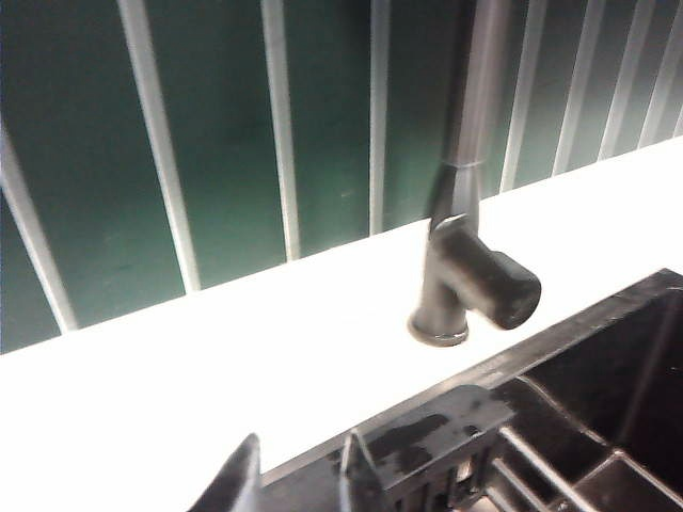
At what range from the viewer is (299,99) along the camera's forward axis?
320mm

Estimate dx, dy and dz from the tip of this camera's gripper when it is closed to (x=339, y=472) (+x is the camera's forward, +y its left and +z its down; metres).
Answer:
(0.181, -0.003, 0.084)

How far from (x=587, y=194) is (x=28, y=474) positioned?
0.557 meters

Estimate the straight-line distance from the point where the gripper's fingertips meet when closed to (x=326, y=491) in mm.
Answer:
193

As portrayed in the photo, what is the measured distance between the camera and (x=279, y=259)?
0.368 meters

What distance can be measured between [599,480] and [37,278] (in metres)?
0.525

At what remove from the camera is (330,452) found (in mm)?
288

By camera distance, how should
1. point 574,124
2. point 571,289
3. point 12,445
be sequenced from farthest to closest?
point 574,124
point 571,289
point 12,445

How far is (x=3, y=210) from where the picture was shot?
25.7 cm

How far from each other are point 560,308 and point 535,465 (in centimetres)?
16.7

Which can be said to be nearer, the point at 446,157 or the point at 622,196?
the point at 446,157

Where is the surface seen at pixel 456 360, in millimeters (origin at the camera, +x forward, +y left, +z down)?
(360, -78, 76)

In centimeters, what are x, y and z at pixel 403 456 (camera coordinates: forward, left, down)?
(28.4, -3.1, 11.6)

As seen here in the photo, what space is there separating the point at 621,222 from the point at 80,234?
0.533 metres

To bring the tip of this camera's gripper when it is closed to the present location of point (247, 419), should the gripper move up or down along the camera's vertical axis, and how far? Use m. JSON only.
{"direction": "down", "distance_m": 0.068}

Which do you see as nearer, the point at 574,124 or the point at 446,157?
the point at 446,157

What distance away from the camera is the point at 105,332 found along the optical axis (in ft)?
1.029

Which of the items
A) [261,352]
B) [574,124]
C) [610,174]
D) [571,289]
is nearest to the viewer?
[261,352]

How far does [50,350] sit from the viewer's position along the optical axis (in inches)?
11.78

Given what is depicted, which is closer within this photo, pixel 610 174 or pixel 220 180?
pixel 220 180

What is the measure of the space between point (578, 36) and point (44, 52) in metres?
0.421

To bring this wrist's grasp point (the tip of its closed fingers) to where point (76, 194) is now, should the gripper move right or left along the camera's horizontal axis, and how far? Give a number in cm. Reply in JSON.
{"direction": "left", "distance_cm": 14.5}

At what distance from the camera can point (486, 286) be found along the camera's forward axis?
297 mm

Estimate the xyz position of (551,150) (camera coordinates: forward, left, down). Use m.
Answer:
(0.492, -0.203, -0.108)

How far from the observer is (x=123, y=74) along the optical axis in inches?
10.23

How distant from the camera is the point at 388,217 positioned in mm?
410

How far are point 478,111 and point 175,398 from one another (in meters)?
0.272
